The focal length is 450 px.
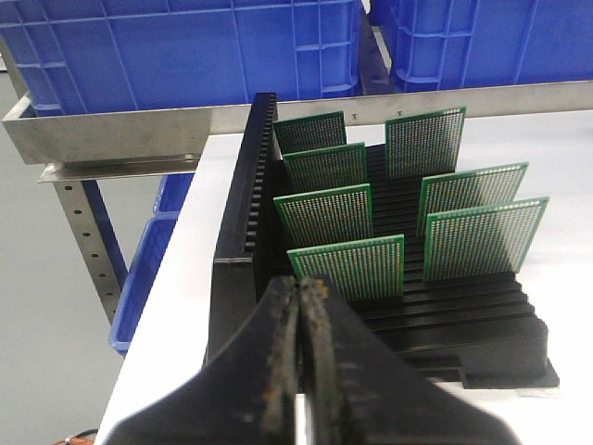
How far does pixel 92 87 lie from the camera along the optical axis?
0.560 m

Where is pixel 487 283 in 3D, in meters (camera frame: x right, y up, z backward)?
(0.120, -0.051, -0.289)

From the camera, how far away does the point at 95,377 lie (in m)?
1.193

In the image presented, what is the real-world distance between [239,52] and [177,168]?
0.616 feet

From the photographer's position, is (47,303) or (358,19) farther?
(47,303)

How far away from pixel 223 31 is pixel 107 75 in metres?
0.155

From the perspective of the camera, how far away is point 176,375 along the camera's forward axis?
286mm

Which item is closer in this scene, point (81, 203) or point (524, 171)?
point (524, 171)

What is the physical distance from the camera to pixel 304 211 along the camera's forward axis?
0.962 feet

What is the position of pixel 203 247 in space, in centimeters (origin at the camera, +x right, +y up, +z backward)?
(-8.1, -4.0, -39.3)

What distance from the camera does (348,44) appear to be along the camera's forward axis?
0.529 metres

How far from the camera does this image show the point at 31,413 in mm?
1117

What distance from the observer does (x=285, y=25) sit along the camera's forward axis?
1.680ft

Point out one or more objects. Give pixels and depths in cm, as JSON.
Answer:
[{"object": "rack", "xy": [482, 316], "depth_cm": 26.5}]

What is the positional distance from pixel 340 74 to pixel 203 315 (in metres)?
0.350

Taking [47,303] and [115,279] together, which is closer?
[115,279]

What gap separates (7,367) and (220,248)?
4.317ft

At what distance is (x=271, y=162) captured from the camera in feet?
1.126
